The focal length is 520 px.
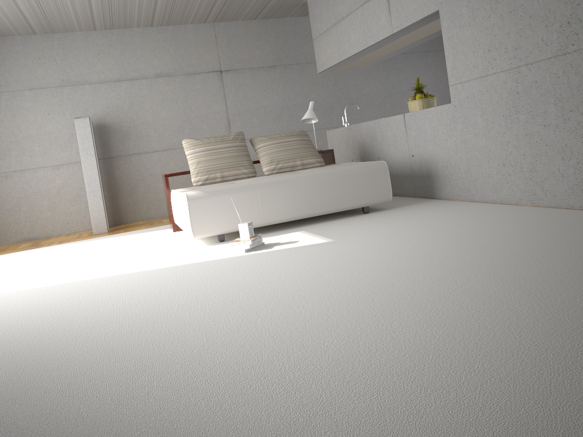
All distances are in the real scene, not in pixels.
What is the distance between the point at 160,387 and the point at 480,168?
4.01 metres

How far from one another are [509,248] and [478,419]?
1939 millimetres

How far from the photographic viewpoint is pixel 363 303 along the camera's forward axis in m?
2.53

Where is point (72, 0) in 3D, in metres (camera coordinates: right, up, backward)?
(-2.87, 2.85, -6.59)

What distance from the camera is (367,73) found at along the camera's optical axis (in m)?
9.62

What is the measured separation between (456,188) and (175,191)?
3034 mm

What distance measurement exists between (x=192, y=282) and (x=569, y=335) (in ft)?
7.64

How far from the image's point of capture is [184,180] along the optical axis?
8.74 metres

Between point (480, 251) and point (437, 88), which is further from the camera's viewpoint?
point (437, 88)

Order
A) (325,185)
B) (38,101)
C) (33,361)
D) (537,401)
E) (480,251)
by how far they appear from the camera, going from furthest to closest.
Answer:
(38,101), (325,185), (480,251), (33,361), (537,401)

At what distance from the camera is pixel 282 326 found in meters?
2.37

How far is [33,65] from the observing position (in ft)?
25.9

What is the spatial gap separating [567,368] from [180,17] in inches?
310

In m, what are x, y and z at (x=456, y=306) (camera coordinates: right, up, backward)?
(0.71, -0.38, -2.29)

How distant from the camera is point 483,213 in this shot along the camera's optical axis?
14.7ft

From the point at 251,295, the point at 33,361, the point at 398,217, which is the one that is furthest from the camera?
the point at 398,217

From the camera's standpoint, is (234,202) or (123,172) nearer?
(234,202)

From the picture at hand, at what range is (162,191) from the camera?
28.4 ft

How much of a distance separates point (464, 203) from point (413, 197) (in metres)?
1.12

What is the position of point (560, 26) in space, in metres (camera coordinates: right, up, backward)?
(2.02, 1.44, -3.81)

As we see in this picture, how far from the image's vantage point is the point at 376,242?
3907mm

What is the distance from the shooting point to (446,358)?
71.0 inches

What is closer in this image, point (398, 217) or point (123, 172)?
point (398, 217)
